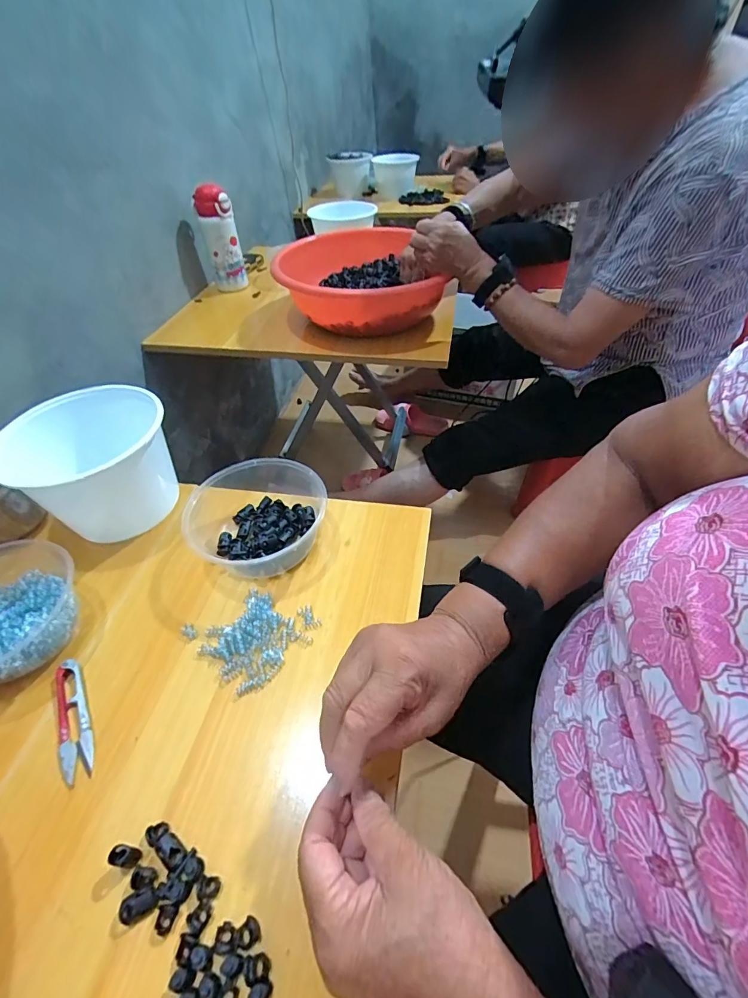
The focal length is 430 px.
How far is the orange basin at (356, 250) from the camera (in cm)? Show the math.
Edge pixels: (291, 297), (446, 280)
Real span ≈ 30.0 cm
Apparent span = √((446 - 291)² + (297 - 280)²) = 156 px
Depth = focal length × real span / apparent span = 430 × 30.0 / 156 = 82.7 cm
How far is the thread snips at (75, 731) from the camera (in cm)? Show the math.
Edge pixels: (65, 660), (72, 787)
Real span ≈ 10.6 cm
Apparent span = √((72 - 65)² + (787 - 660)²) = 127 px
Depth = focal length × real span / apparent span = 430 × 10.6 / 127 = 35.9 cm
